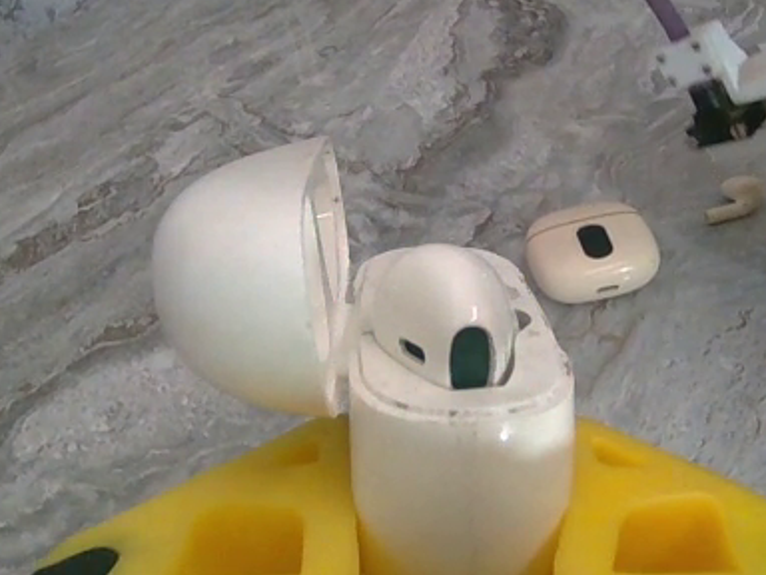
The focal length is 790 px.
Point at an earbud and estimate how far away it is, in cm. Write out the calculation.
Pixel: (439, 310)
Opposite edges: (383, 272), (511, 358)
Span in pixels = √((511 − 383)² + (358 − 272)²) = 154 px
Physical span ≈ 1.4 cm
Depth = focal length × physical span ÷ span in pixels = 790 × 1.4 ÷ 154 = 7.2 cm
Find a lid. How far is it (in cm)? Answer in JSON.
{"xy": [254, 240], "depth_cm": 6.7}
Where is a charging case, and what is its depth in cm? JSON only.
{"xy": [461, 474], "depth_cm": 6.1}
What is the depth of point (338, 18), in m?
0.566
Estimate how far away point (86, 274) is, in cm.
38.8
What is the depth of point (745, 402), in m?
0.282
